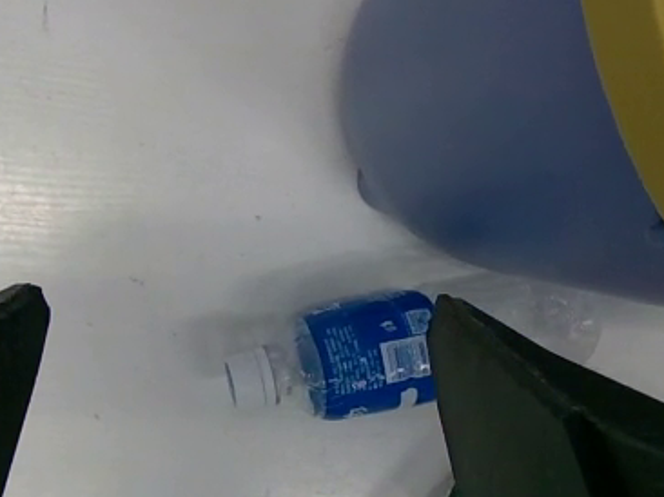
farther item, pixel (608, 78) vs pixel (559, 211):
pixel (559, 211)
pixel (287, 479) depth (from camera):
0.42 meters
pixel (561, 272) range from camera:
0.30 meters
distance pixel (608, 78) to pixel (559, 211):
0.08 meters
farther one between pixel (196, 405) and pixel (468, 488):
pixel (196, 405)
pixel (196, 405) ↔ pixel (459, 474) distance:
0.29 meters
